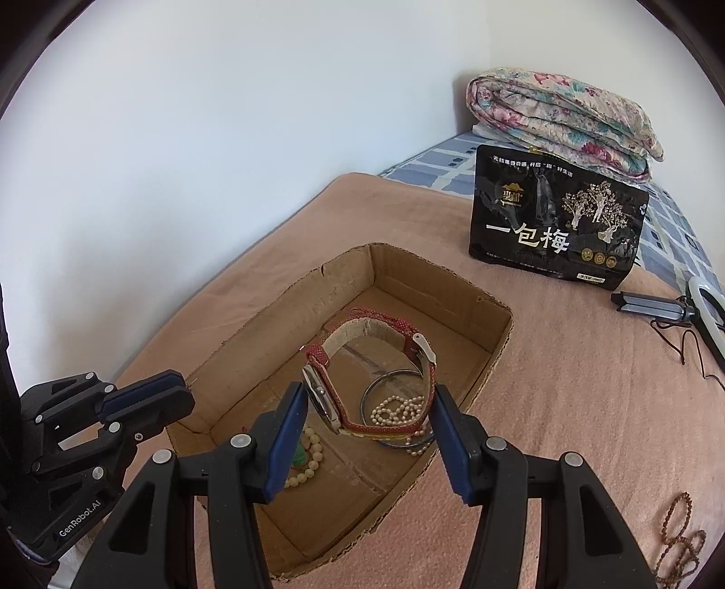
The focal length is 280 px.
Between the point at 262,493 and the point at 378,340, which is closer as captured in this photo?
the point at 262,493

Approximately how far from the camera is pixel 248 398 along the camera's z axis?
24.2 cm

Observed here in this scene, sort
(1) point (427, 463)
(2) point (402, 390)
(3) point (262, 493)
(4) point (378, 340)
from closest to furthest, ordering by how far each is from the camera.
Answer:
(3) point (262, 493) < (1) point (427, 463) < (2) point (402, 390) < (4) point (378, 340)

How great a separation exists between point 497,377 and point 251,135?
45.9 cm

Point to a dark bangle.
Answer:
[390,385]

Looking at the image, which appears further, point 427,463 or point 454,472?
point 427,463

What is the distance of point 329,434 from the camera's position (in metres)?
0.214

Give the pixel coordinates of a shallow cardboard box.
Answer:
(254,313)

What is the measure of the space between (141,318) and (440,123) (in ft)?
3.160

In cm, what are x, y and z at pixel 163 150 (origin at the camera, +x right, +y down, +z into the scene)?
(-26.2, -21.3, 24.4)

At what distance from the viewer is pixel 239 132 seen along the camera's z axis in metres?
0.321

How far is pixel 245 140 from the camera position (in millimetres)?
334

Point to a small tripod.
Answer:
(653, 308)

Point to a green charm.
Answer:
(300, 456)

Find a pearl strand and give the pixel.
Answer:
[399,410]

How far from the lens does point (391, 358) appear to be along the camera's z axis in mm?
256

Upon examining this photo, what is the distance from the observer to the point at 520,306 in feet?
0.934

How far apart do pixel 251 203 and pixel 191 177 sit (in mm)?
117

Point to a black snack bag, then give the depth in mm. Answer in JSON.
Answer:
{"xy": [558, 218], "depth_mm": 259}

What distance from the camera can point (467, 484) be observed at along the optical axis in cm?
6.7

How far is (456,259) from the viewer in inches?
13.63

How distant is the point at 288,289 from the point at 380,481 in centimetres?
18.1

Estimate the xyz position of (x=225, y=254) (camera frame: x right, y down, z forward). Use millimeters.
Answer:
(-222, -96, 400)
